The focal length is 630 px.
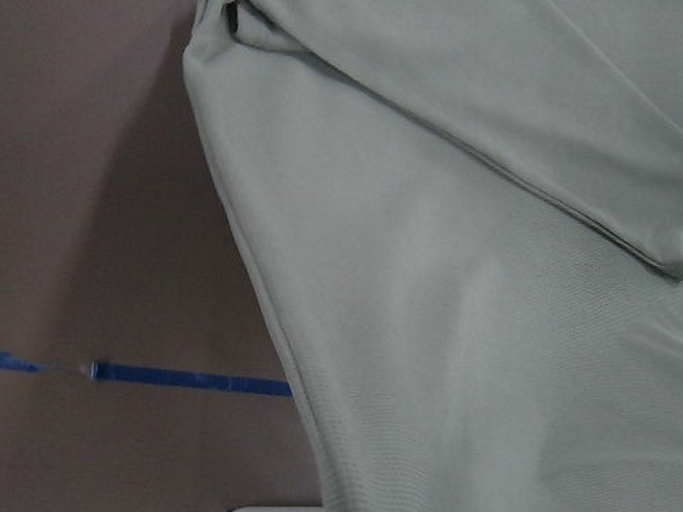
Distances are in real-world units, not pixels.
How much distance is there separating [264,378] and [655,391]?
0.293 m

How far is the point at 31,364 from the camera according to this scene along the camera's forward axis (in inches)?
14.89

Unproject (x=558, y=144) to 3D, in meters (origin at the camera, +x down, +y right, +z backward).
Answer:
(-0.088, 0.171, -0.504)

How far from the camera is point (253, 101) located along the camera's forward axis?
0.405m

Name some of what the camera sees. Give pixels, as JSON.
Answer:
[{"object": "cloth", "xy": [516, 366]}]

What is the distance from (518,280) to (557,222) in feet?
0.226

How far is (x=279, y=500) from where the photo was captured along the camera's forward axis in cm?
42.9

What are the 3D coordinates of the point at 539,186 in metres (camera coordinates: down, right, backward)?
(-0.053, 0.153, -0.490)

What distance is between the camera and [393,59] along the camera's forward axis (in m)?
0.450

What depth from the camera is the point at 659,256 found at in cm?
52.2

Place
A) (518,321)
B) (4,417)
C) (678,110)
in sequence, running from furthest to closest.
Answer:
(678,110) → (518,321) → (4,417)

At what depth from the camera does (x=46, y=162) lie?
0.387 meters

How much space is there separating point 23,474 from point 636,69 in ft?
1.837

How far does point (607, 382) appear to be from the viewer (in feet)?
1.514

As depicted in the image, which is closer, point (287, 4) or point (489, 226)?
point (287, 4)

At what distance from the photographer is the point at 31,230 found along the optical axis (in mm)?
383

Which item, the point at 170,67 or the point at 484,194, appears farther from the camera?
the point at 484,194

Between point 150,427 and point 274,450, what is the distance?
86 mm
